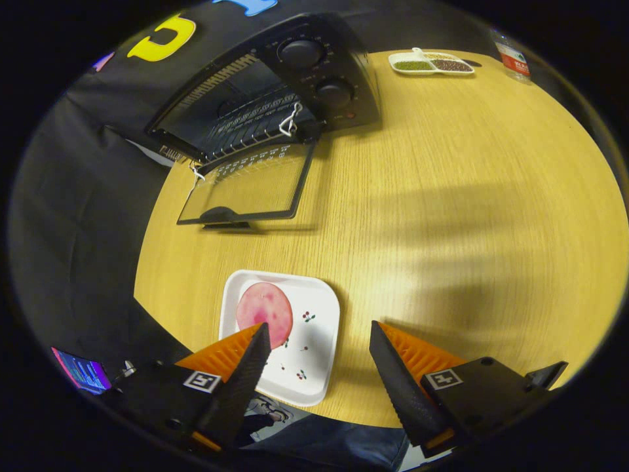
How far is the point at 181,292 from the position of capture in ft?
1.071

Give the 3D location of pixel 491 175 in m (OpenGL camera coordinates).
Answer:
(0.163, 0.067, -0.140)

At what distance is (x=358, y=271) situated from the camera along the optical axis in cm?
18.6

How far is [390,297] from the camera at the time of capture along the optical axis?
0.535 ft

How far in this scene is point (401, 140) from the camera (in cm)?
19.9

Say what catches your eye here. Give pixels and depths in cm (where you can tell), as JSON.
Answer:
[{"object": "small white divided dish", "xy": [432, 63]}, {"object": "wooden table", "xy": [455, 216], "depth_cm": 15.4}, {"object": "lit screen", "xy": [82, 373]}, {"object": "wire rack", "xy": [255, 124]}, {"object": "bottle", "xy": [512, 58]}, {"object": "black toaster oven", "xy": [317, 78]}]

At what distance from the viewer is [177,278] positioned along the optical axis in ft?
1.140

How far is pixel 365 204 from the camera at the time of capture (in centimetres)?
20.2

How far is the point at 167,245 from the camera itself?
1.386ft

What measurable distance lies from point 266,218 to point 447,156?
19.0 centimetres

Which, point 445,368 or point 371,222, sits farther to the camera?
point 371,222

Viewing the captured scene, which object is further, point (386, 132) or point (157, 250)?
point (157, 250)

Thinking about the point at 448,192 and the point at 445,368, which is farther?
the point at 448,192

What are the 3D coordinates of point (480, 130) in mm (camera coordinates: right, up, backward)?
(175, 133, -149)

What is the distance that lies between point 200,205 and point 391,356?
314 mm

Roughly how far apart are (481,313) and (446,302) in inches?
1.34

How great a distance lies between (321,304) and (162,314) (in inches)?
15.75

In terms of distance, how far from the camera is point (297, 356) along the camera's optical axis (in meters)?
0.181
